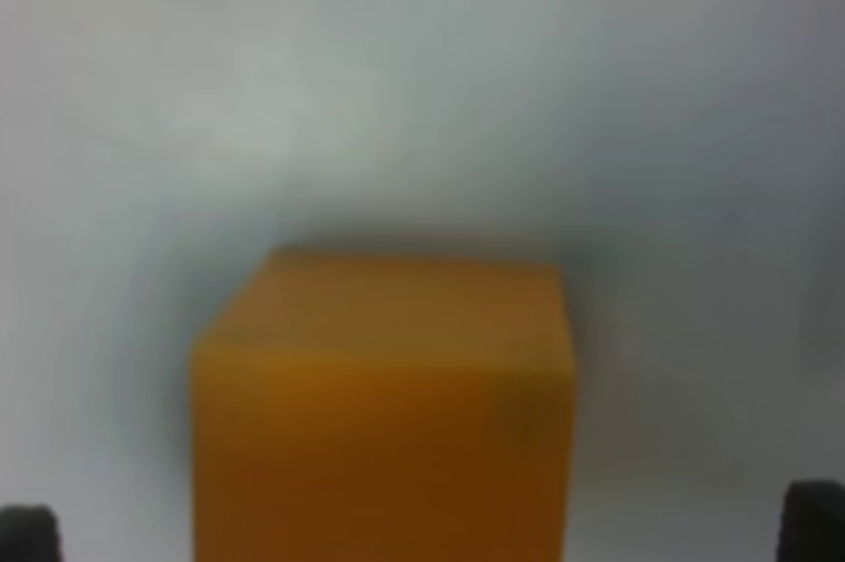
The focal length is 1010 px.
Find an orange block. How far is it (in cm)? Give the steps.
Location: (385, 401)
Edge pixels: (195, 461), (566, 483)
Size in the image = √((566 - 195)² + (483 - 461)²) = 372 px
True size ≈ 4.0 cm
Depth = focal length · true size / size in the image = 1010 · 4.0 / 372 = 10.9 cm
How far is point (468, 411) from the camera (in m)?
0.106
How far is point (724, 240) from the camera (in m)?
0.137
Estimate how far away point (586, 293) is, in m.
0.141
